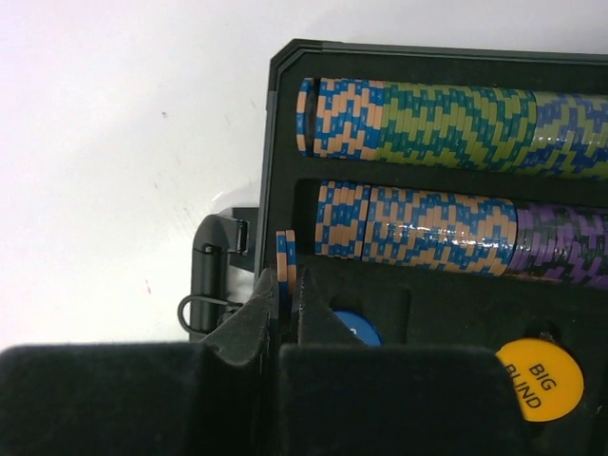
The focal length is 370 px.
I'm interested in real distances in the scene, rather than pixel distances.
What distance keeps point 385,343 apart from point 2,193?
305mm

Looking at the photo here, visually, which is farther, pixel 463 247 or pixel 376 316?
pixel 376 316

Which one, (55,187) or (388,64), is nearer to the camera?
(388,64)

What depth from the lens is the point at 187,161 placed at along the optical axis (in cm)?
25.9

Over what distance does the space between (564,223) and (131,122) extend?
0.882ft

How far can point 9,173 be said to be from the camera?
283 mm

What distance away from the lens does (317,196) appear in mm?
199

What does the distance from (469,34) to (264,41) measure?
12.7cm

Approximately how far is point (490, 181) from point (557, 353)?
100 millimetres

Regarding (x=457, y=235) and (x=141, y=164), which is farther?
(x=141, y=164)

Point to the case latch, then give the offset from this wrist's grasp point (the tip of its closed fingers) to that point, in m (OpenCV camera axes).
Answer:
(214,275), offset (-0.054, 0.010, 0.095)

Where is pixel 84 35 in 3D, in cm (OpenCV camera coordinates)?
(-15.7, -13.7, 26.0)

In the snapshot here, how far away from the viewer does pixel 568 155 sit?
0.162 m

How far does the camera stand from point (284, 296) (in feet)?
0.380

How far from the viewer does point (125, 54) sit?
25.7 cm

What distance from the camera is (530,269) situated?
0.170 metres

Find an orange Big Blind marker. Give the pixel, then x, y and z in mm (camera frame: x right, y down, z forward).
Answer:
(539,379), at (126, 81, 200)

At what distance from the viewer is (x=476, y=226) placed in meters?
0.169

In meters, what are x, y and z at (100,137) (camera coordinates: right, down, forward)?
(-0.149, -0.067, 0.267)

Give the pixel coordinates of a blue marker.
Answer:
(358, 329)
